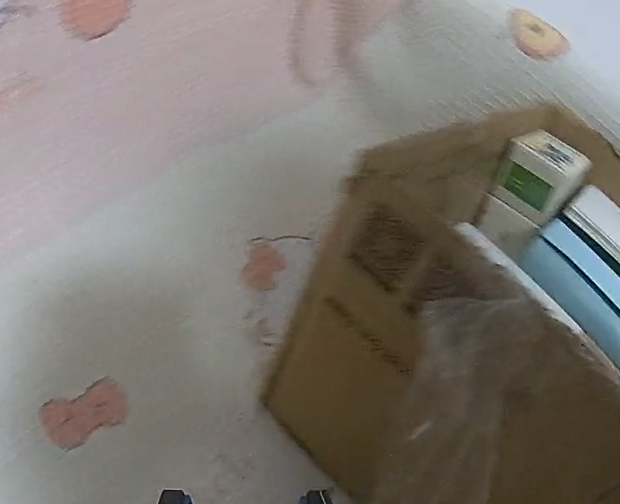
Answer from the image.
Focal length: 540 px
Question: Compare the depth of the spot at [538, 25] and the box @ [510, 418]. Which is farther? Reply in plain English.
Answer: Comparing the spot at [538, 25] with the box @ [510, 418], the object at greater depth is the spot at [538, 25].

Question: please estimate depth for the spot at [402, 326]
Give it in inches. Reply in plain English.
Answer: The spot at [402, 326] lies at roughly 9.3 inches from the camera.

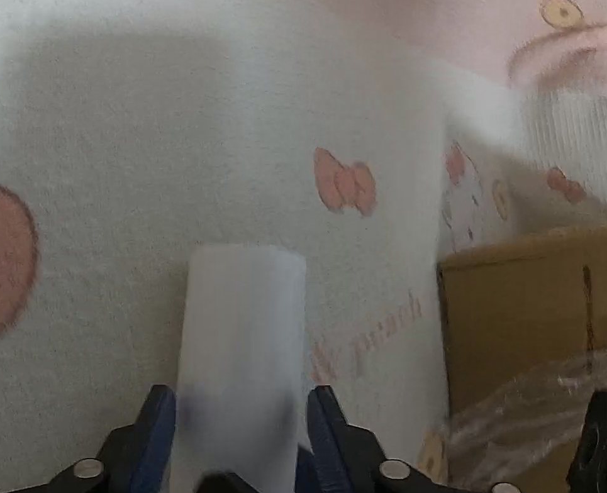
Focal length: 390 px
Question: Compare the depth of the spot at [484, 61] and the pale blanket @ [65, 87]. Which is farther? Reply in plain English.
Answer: Comparing the spot at [484, 61] with the pale blanket @ [65, 87], the object at greater depth is the spot at [484, 61].

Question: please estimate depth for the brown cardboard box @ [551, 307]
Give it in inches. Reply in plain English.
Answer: The brown cardboard box @ [551, 307] lies at roughly 8.7 inches from the camera.

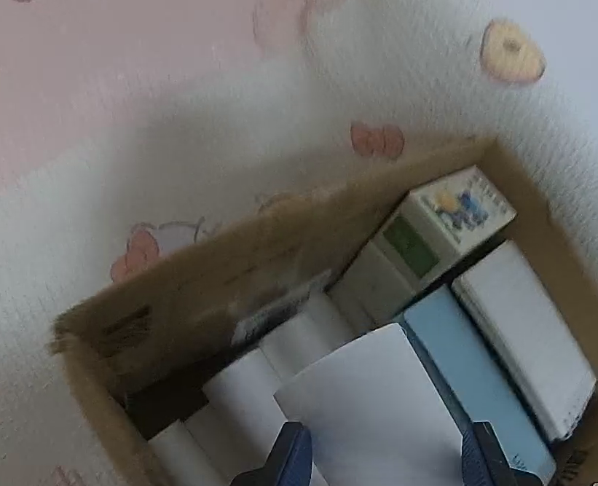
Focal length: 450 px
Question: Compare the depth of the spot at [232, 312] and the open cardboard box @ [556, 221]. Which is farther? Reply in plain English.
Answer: Comparing the spot at [232, 312] with the open cardboard box @ [556, 221], the object at greater depth is the open cardboard box @ [556, 221].

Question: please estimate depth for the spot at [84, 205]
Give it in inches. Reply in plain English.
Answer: The spot at [84, 205] lies at roughly 13.7 inches from the camera.

